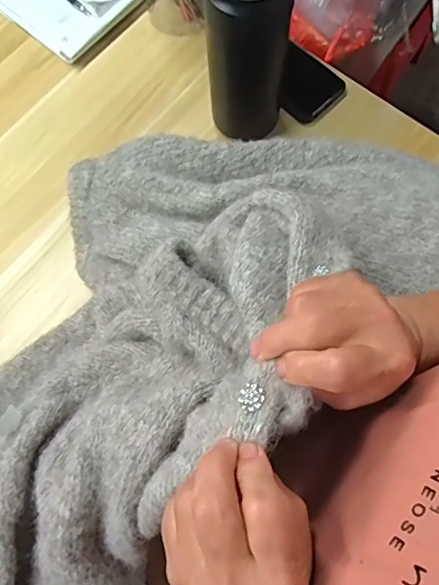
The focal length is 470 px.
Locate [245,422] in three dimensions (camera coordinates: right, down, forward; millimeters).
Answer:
(14, 68, 244)

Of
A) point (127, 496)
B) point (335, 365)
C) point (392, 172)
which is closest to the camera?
point (335, 365)

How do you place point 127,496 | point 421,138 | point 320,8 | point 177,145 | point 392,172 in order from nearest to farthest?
point 127,496
point 392,172
point 177,145
point 421,138
point 320,8

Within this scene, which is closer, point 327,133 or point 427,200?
point 427,200

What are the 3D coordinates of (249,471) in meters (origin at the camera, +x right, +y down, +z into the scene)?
(0.014, 0.085, 0.218)

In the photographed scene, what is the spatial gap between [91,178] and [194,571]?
16.13 inches

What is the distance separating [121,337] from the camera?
0.431m

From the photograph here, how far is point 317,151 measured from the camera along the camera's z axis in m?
0.468

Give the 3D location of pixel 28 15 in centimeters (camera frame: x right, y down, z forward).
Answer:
(-25.2, -36.5, 66.0)

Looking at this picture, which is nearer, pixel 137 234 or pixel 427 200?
pixel 427 200

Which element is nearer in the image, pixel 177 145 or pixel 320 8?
pixel 177 145

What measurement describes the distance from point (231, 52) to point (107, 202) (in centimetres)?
19.3

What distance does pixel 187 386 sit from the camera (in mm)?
334

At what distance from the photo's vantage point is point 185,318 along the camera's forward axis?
36.3 centimetres

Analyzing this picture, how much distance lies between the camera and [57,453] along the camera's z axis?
1.269 feet

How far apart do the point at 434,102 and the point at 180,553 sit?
149.3 cm

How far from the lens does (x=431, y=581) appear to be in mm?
190

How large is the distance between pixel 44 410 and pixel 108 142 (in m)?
0.374

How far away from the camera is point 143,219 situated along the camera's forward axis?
49.1 centimetres

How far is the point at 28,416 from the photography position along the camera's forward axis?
1.338 ft

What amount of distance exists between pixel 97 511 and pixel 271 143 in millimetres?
361

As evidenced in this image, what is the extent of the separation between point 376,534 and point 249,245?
0.667 feet

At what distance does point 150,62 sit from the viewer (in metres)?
0.642
